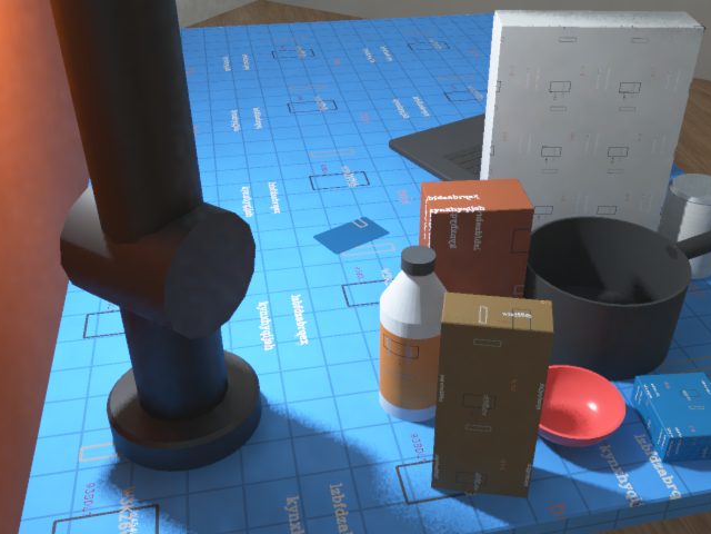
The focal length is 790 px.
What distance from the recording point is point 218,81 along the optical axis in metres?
1.492

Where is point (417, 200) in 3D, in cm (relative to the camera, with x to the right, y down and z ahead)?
(8.6, -9.2, 110.4)

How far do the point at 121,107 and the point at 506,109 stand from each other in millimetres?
424

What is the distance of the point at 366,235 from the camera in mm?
1027

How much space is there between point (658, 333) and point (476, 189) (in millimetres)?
227

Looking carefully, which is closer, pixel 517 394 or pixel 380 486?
pixel 517 394

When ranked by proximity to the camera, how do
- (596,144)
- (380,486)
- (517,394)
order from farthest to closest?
(596,144) → (380,486) → (517,394)

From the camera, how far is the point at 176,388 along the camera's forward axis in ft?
2.237

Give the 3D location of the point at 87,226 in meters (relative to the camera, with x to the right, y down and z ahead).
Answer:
(-0.207, -0.031, 0.624)

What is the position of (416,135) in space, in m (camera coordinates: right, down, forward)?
(0.096, -0.210, 1.260)

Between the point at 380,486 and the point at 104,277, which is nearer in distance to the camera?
the point at 104,277

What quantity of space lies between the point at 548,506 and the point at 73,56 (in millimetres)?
501

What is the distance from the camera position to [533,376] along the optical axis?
593 millimetres

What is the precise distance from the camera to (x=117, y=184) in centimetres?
57.4

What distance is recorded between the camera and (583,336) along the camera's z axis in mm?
764

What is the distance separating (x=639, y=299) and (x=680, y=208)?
11.5cm

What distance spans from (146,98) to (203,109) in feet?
2.824

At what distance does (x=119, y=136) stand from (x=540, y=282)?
0.422 m

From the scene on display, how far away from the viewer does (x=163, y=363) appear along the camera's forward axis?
66.5cm

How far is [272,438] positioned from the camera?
0.730 meters

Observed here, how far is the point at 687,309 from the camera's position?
2.907 ft

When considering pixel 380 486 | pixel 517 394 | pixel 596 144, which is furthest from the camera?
pixel 596 144
